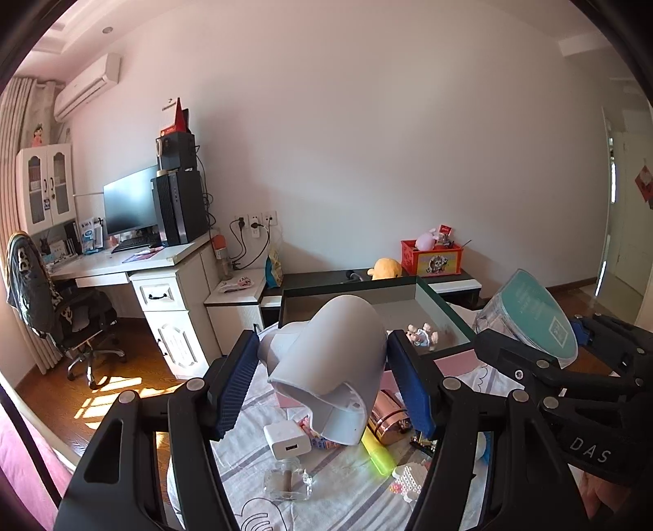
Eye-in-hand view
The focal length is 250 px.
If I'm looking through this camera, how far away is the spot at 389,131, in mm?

1258 millimetres

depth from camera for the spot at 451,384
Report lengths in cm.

7.1 centimetres

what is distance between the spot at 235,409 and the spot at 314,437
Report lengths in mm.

198 millimetres

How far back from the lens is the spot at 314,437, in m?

0.225 metres

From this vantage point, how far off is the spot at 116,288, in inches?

63.9 inches

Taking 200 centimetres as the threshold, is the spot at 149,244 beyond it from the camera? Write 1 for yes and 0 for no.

0

